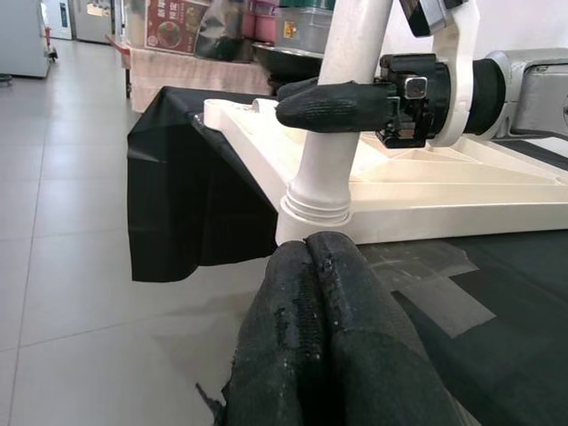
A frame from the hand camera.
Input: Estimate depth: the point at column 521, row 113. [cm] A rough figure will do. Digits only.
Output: 23
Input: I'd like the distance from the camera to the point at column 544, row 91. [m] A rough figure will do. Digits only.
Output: 0.22
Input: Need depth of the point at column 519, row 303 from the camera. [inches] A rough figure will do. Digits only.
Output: 11
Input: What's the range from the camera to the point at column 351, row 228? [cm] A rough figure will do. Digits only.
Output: 28
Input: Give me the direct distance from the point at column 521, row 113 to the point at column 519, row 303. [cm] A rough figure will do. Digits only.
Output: 15
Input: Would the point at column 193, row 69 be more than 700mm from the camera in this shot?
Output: yep
